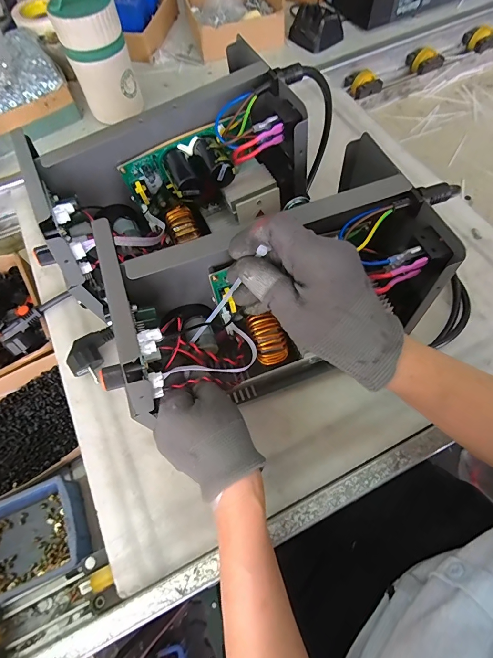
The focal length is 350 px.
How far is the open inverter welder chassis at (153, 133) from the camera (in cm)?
37.1
